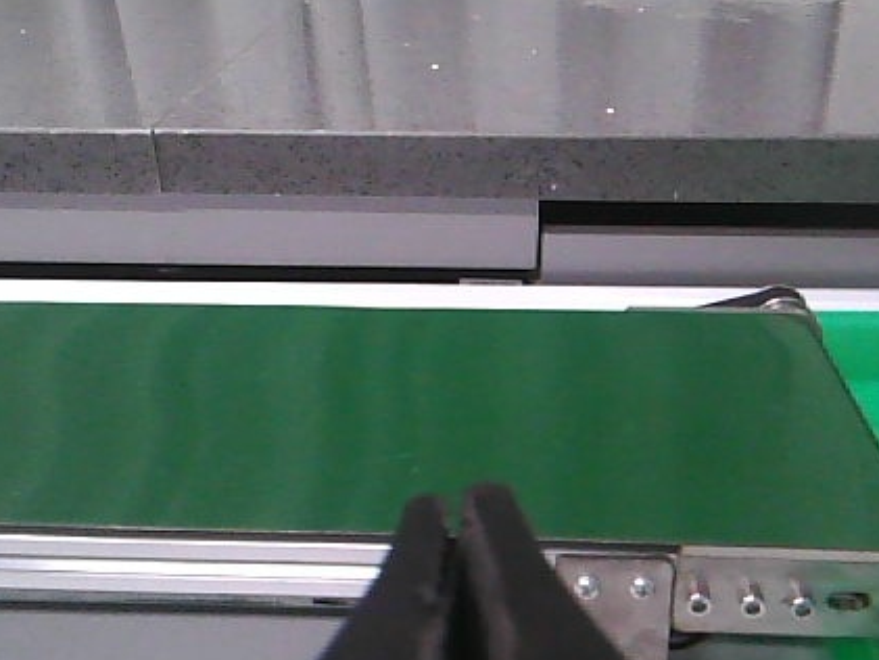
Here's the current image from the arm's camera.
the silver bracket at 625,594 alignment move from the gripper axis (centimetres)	right by 5, then down by 12
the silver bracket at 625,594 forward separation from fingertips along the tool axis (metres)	0.15
